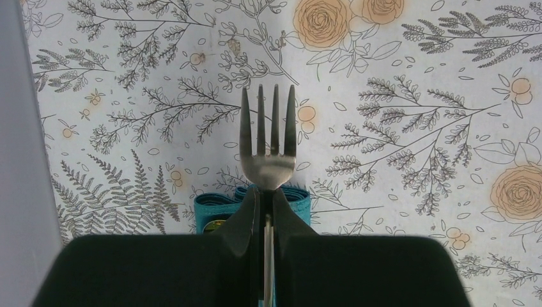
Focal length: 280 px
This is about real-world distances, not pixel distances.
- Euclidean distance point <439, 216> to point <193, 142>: 0.19 m
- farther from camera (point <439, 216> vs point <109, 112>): Point <109, 112>
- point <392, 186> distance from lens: 0.20 m
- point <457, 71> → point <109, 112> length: 0.26 m
